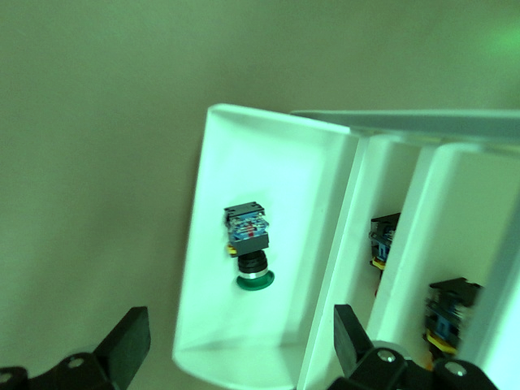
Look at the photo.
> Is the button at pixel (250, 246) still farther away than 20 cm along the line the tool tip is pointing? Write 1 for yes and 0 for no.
0
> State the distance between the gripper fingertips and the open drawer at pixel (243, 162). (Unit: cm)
about 15.4 cm
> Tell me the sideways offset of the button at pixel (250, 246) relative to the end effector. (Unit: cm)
right by 0.2 cm
